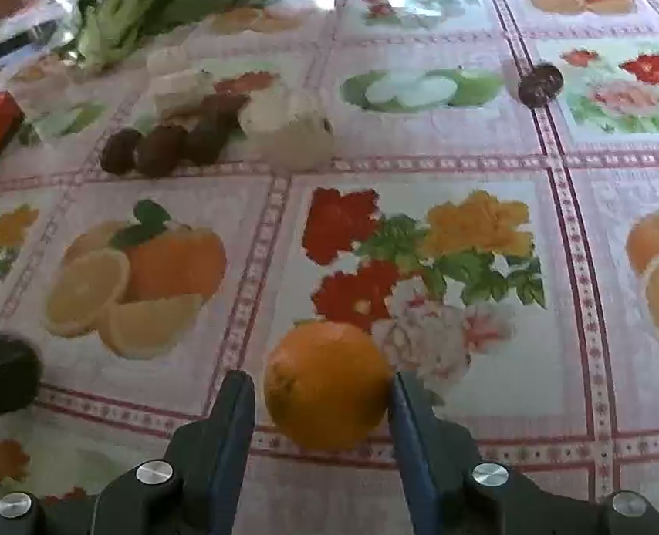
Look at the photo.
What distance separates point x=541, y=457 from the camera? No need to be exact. 12 cm, roughly.
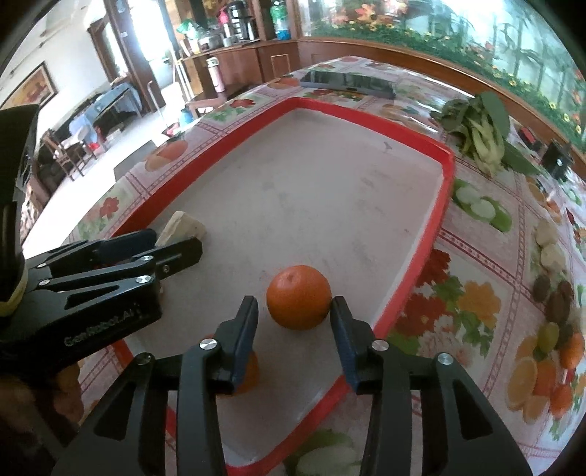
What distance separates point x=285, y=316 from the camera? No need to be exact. 10 cm, roughly.
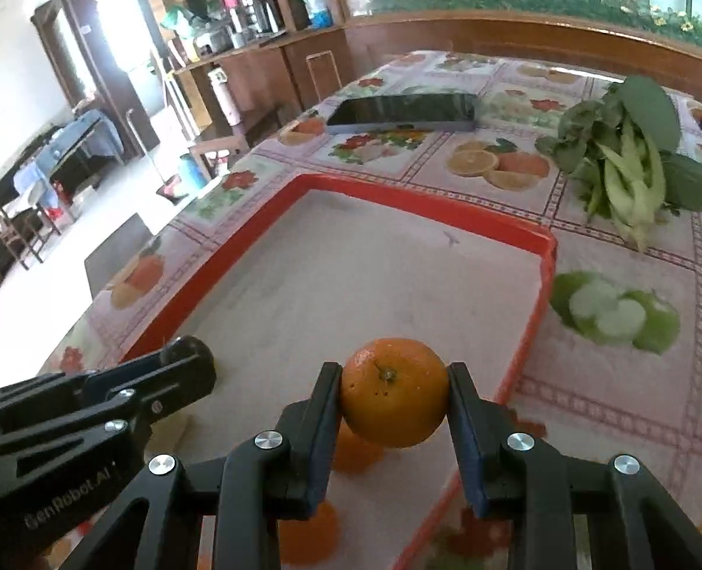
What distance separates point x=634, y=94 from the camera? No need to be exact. 20 cm, roughly.
